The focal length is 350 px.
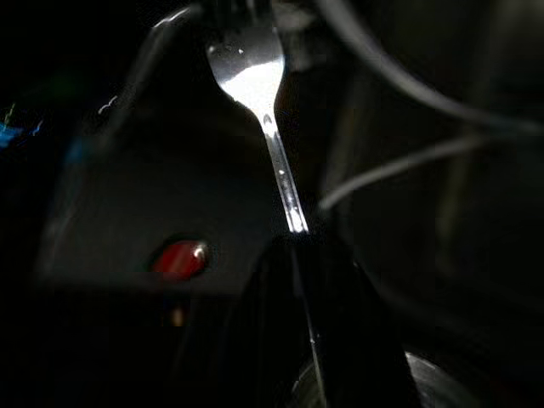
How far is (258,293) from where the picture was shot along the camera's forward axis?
0.078 metres

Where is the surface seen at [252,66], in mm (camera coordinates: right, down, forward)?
(-9, -51, 130)

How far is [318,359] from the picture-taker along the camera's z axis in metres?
0.071

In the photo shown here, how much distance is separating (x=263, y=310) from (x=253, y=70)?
0.092m

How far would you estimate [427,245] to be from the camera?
367 millimetres

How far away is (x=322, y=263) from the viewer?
87 mm

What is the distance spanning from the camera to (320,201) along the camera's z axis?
0.383m

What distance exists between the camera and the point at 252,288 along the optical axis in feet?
0.263

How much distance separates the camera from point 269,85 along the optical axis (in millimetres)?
126

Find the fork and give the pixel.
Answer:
(256, 85)

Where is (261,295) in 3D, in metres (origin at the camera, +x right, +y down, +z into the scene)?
(-0.003, 0.020, 0.077)

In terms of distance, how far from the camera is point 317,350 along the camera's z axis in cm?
7.3
